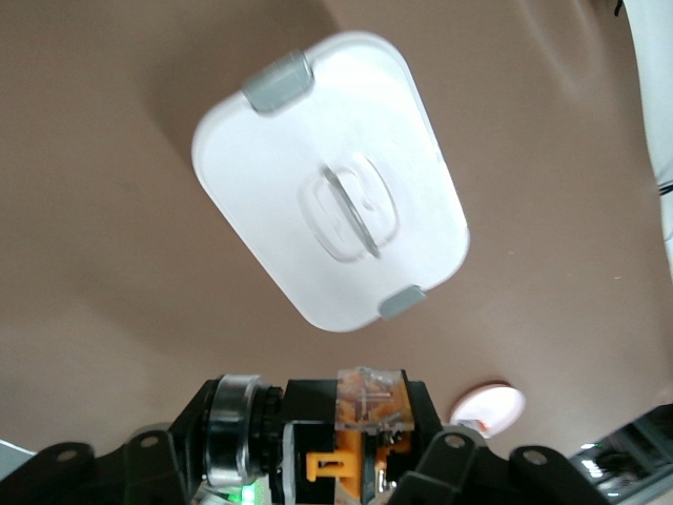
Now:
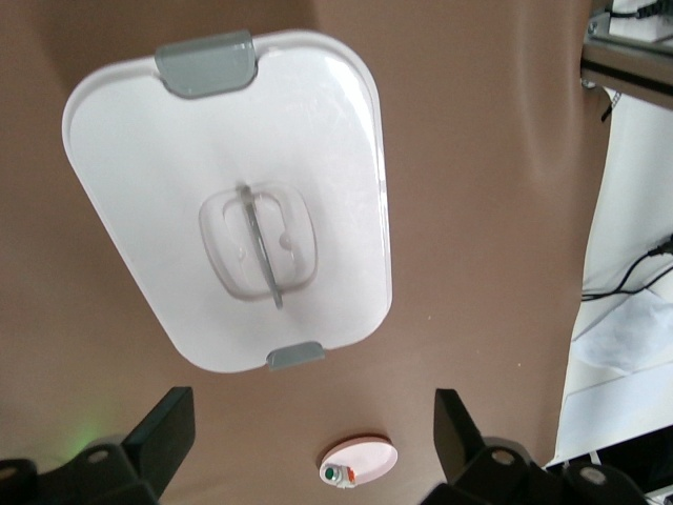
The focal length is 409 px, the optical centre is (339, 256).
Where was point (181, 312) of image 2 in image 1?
[303, 285]
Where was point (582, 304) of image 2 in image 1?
[662, 198]
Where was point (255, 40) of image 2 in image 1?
[306, 53]
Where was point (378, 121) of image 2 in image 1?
[411, 83]
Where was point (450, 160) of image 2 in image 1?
[483, 102]
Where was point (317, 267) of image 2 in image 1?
[398, 218]
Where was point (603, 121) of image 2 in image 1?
[617, 15]
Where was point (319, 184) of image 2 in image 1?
[380, 148]
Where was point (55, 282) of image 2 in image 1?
[198, 302]
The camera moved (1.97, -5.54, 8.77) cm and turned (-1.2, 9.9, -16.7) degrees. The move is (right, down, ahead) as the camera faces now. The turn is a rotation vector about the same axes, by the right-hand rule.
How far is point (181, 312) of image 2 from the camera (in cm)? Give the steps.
Match in image 1: (303, 285)
Lens distortion: small
Without the rotation = (303, 285) rotated by (1.2, -9.9, 16.7) degrees = (225, 255)
Shift in y = 255 − 312 = -57 px
Pixels from centre = 255 − 256 = -1 px
Depth = (focal length × move down − pixels from centre × move ahead) ÷ shift = (409 × (-5.54) − (-1) × 8.77) ÷ (-57) = (-2265.86 − (-8.77)) ÷ (-57) = -2257.09 ÷ (-57) = 39.6 cm
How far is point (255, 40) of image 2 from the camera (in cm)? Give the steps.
Match in image 1: (306, 53)
Lens distortion: small
Without the rotation = (306, 53) rotated by (1.2, -9.9, 16.7) degrees = (297, 27)
Shift in x = 297 − 255 = 42 px
Pixels from centre = 297 − 339 = -42 px
Depth = (focal length × move right − pixels from centre × move ahead) ÷ shift = (409 × 1.97 − (-42) × 8.77) ÷ 42 = (805.73 − (-368.34)) ÷ 42 = 1174.07 ÷ 42 = 28.0 cm
